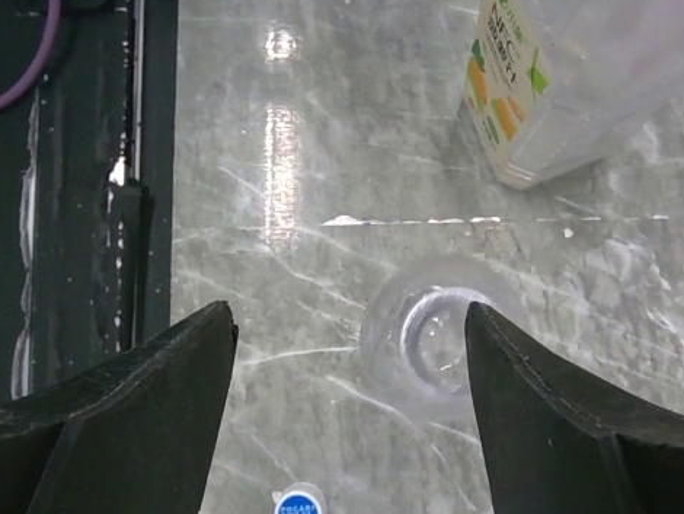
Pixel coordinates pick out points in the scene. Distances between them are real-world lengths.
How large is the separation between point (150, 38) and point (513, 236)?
0.917ft

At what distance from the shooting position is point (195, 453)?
0.121 metres

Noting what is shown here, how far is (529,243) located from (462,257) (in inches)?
1.66

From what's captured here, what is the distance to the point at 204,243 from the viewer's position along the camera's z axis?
14.96 inches

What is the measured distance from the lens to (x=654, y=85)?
0.632 ft

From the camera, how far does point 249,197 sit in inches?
14.88

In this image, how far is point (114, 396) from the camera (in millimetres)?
87

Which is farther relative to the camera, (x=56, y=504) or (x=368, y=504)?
(x=368, y=504)

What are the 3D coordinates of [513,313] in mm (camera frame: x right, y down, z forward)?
(106, 35, 350)

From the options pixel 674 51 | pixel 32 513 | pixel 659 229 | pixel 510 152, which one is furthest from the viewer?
pixel 659 229

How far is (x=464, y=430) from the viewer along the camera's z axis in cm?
34.9

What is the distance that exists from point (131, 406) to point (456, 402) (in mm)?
288

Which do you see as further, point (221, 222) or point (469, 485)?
point (221, 222)

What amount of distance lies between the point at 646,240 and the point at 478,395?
0.264 m

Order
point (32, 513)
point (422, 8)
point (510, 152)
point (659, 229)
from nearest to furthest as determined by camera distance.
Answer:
point (32, 513) < point (510, 152) < point (659, 229) < point (422, 8)

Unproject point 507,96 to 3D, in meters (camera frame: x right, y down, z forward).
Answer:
(0.075, -0.072, 0.254)

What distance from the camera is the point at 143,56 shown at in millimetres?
396

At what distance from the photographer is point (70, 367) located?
1.262 feet

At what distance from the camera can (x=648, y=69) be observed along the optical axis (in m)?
0.184

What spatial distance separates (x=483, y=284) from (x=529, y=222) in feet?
0.158

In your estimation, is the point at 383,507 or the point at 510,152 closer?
the point at 510,152

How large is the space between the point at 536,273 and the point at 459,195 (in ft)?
0.222

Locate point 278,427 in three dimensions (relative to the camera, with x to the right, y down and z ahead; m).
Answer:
(-0.040, 0.107, 0.365)
